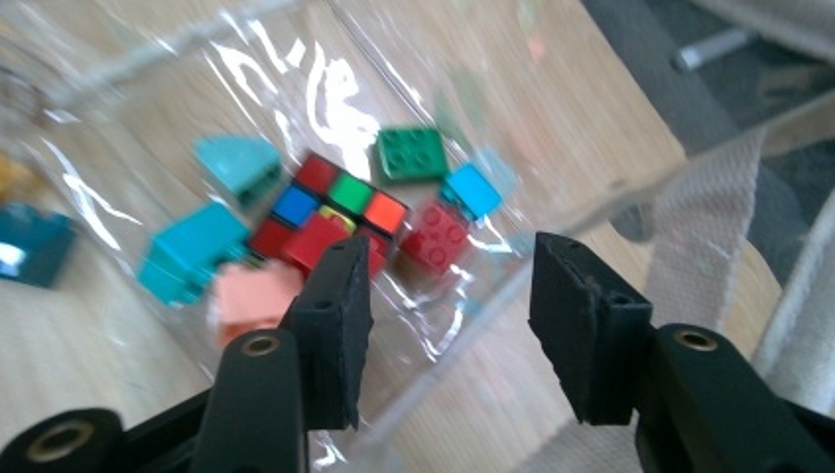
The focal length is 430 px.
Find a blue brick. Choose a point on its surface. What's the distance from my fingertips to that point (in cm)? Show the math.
Where the fingertips would meet: at (450, 261), depth ~ 11.2 cm
Blue brick: at (296, 203), depth ~ 18.7 cm
Forward = object depth - fingertip depth = 18.7 - 11.2 = 7.5 cm
Right of the fingertips ~ -6.1 cm
Down from the fingertips ~ -2.1 cm
Distance = sqrt(forward**2 + right**2 + down**2) = sqrt(7.5**2 + (-6.1)**2 + (-2.1)**2) = 9.9 cm
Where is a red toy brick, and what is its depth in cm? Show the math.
Position in the image: (434, 243)
Edges: (423, 262), (454, 212)
Span in the image = sqrt((454 - 423)**2 + (262 - 212)**2) = 59 px
True span ~ 3.0 cm
Distance from the camera = focal length * true span / span in the image = 430 * 3.0 / 59 = 21.9 cm
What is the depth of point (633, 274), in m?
0.30
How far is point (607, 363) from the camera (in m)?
0.07
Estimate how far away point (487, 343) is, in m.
0.26
